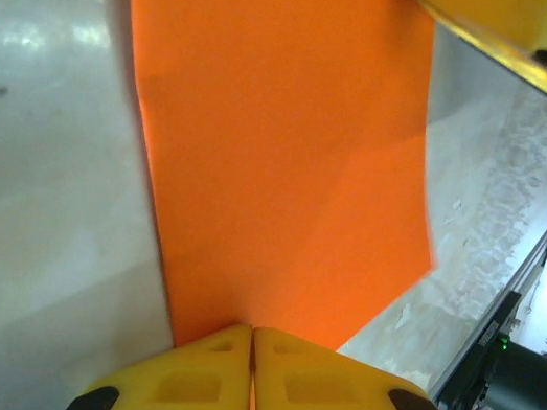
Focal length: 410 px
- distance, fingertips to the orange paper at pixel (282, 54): 2.5 in.
